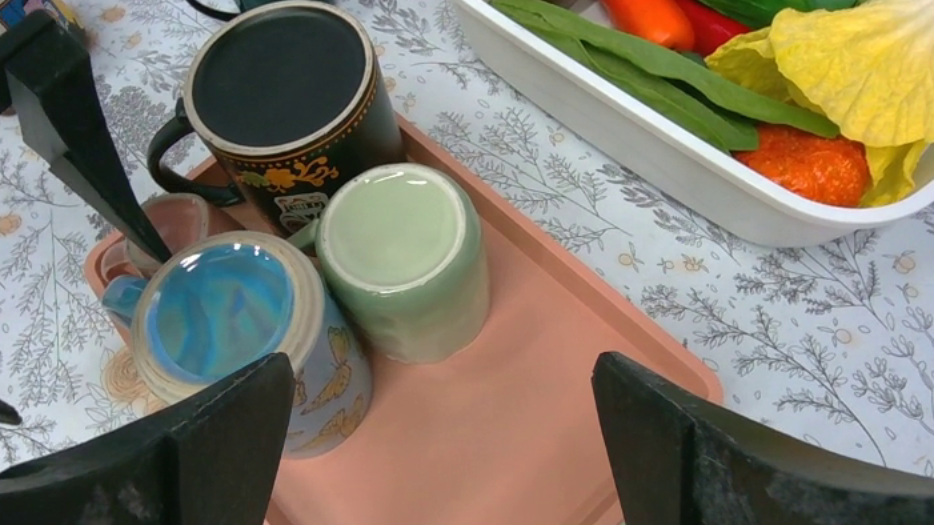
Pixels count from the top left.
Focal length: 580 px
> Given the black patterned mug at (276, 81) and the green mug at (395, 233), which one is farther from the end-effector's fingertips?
the black patterned mug
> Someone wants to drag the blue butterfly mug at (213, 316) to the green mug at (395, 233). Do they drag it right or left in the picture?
right
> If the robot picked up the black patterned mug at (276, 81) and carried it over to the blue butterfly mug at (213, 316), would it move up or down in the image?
down
